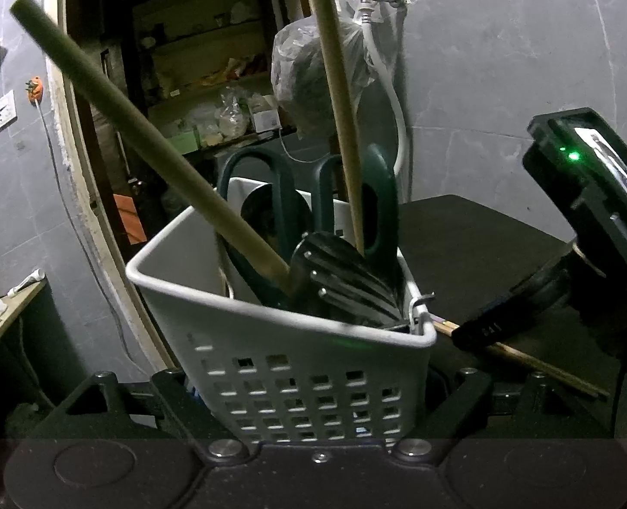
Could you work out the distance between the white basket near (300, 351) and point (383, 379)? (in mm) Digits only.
27
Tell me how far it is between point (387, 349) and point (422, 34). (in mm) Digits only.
738
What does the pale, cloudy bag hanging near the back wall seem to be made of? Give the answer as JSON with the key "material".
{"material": "plastic"}
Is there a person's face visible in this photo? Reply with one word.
No
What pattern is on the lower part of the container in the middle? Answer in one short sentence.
It has rows of small, roughly square holes.
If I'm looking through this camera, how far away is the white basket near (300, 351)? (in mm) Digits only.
83
